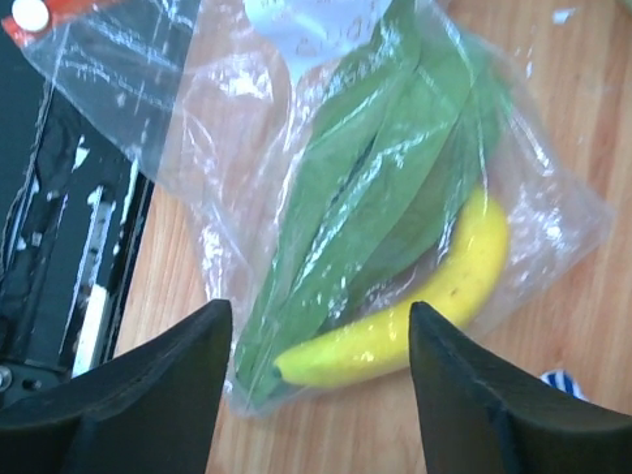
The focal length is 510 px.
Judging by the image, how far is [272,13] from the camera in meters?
0.238

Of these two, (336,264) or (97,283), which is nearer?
(336,264)

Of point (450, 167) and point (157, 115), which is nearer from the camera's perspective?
point (450, 167)

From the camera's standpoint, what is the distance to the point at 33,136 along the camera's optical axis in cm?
31.7

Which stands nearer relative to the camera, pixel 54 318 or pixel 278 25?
pixel 278 25

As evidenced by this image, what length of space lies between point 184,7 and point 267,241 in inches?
6.22

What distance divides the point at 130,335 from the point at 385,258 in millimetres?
161

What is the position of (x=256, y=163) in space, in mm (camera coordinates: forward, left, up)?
(313, 36, 45)

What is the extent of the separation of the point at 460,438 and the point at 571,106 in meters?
0.286

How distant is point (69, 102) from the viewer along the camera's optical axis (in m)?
0.319

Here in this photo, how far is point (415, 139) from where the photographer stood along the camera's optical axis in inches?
10.02

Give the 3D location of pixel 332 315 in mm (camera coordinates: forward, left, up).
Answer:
(253, -9, -39)

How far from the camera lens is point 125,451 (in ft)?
0.252

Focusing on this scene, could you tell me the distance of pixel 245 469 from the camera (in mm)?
294

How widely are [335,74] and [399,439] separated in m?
0.208

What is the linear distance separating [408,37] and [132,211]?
0.190 meters

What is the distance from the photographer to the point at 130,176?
0.316 metres

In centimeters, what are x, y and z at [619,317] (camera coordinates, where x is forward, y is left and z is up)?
(29.5, -18.4, -4.8)

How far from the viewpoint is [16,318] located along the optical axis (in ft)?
1.008

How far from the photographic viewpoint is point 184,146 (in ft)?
1.036

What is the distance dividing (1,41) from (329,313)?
26.7 centimetres
